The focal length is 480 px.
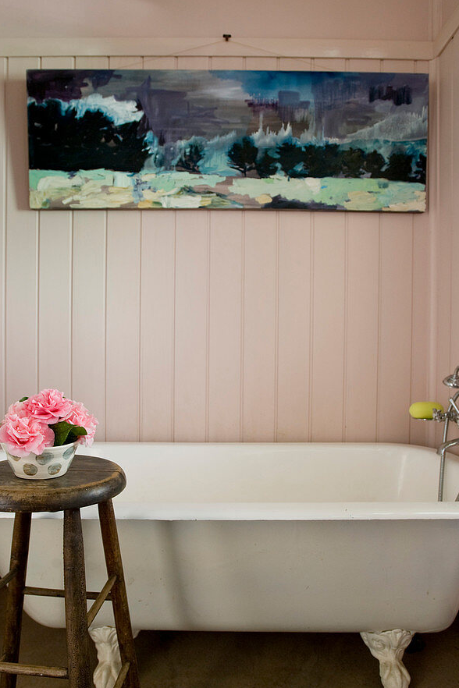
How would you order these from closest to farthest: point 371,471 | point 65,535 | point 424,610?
1. point 65,535
2. point 424,610
3. point 371,471

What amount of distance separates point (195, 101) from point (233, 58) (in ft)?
0.83

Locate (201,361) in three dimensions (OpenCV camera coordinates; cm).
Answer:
(-12, 8, 205)

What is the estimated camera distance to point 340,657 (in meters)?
1.47

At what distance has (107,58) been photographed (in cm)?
204

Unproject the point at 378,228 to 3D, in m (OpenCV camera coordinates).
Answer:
(0.63, -0.49, 2.09)

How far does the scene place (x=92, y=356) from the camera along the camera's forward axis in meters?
2.02

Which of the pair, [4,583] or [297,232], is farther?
[297,232]

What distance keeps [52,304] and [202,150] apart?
0.90 metres

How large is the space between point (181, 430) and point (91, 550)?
0.86 meters

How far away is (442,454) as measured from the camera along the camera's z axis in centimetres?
161

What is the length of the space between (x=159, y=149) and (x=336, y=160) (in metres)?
0.73

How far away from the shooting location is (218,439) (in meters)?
2.05

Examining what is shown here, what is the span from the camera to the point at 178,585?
1.24m

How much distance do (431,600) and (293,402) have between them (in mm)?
926

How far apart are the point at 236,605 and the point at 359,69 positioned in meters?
2.10

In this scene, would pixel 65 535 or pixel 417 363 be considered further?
pixel 417 363

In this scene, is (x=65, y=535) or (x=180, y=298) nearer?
(x=65, y=535)

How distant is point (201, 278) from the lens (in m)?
2.05

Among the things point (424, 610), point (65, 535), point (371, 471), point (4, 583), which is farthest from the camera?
point (371, 471)

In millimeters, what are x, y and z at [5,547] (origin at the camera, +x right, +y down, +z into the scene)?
(-589, 537, 1215)

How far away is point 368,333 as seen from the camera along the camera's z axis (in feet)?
6.81

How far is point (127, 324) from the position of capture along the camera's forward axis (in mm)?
2033
